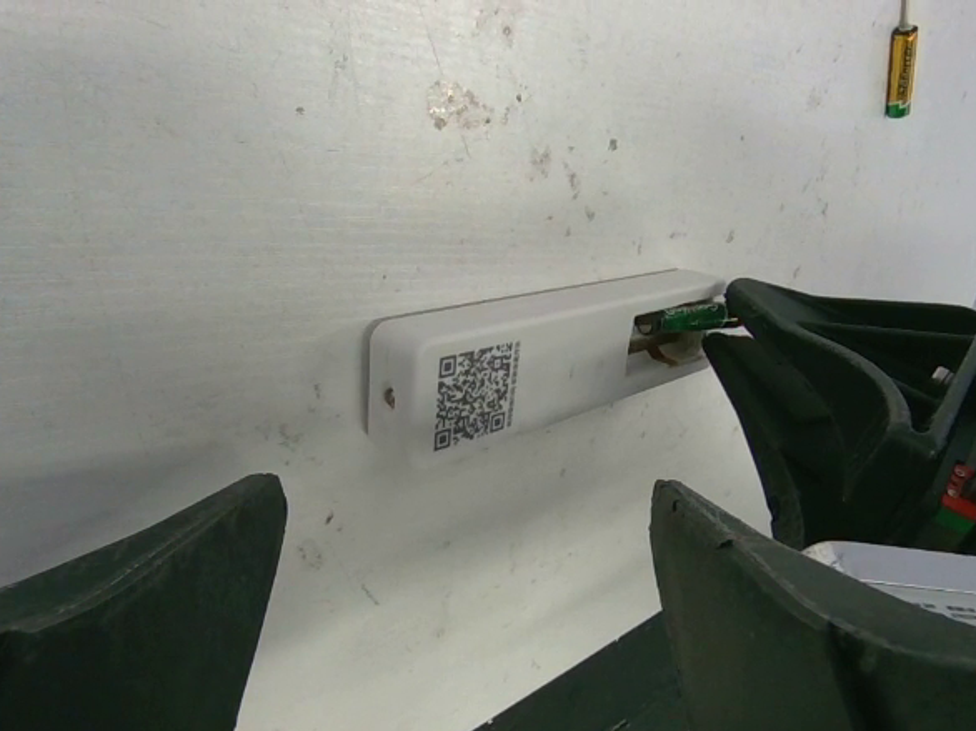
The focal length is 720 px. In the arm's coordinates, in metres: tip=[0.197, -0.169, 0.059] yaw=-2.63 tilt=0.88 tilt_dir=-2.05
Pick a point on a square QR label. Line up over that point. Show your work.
Square QR label: pixel (477, 375)
Spot straight below the gripper: (326, 412)
Gap right in the picture ≈ 0.031 m
Gap up in the picture ≈ 0.007 m
Picture right, in the arm's axes = (cos(yaw), sin(yaw)) = (cos(-2.63), sin(-2.63)) = (-0.872, -0.490)
Picture up, in the arm's axes = (-sin(yaw), cos(yaw)) = (0.490, -0.872)
Move = gap right · picture right + gap up · picture up = 0.031 · (-0.872, -0.490) + 0.007 · (0.490, -0.872) = (-0.024, -0.021) m
Goal = tip + move = (0.197, -0.169) + (-0.024, -0.021) = (0.173, -0.190) m
Length of the move = √((-0.024)² + (-0.021)²) = 0.032 m
Lined up already (within 0.02 m)? 0.032 ≥ 0.02, so no
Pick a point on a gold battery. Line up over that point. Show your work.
Gold battery: pixel (903, 37)
Spot straight below the gripper: (326, 412)
Gap right in the picture ≈ 0.323 m
Gap up in the picture ≈ 0.092 m
Picture right, in the arm's axes = (cos(yaw), sin(yaw)) = (cos(-2.63), sin(-2.63)) = (-0.872, -0.490)
Picture up, in the arm's axes = (-sin(yaw), cos(yaw)) = (0.490, -0.872)
Move = gap right · picture right + gap up · picture up = 0.323 · (-0.872, -0.490) + 0.092 · (0.490, -0.872) = (-0.237, -0.238) m
Goal = tip + move = (0.197, -0.169) + (-0.237, -0.238) = (-0.040, -0.407) m
Length of the move = √((-0.237)² + (-0.238)²) = 0.336 m
Lined up already (within 0.02 m)? 0.336 ≥ 0.02, so no
